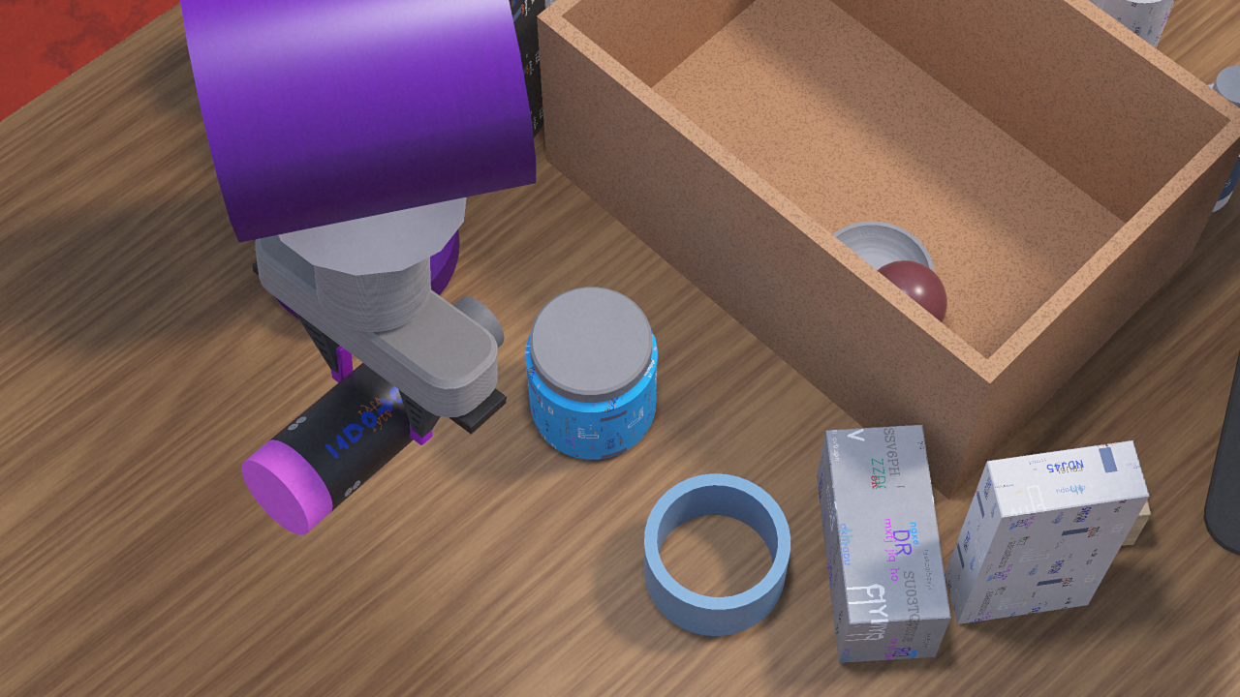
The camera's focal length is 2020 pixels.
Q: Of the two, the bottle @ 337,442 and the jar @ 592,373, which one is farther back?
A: The jar.
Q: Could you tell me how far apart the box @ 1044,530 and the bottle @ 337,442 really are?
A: 0.46 meters.
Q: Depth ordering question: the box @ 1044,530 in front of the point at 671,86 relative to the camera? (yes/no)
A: Yes.
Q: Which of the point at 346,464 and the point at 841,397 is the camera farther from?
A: The point at 841,397.
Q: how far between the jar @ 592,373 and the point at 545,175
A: 0.23 meters.
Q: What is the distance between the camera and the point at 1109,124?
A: 1.36 meters.
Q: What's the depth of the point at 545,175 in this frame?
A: 1.45 meters.
